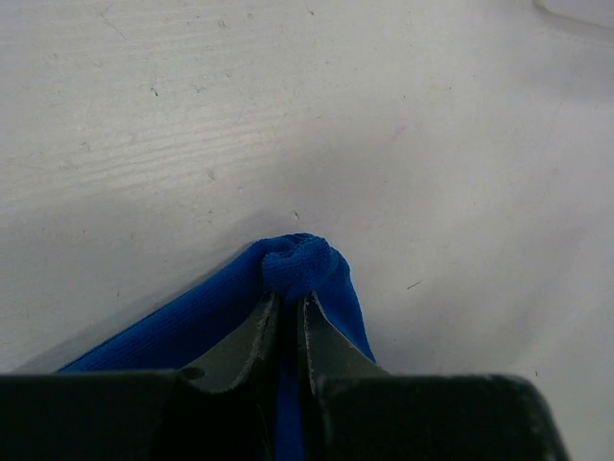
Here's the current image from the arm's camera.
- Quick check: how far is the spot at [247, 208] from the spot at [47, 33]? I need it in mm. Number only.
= 92
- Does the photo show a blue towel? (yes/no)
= Yes
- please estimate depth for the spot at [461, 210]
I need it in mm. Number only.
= 223
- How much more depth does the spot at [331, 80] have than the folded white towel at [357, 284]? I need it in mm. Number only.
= Not in the image
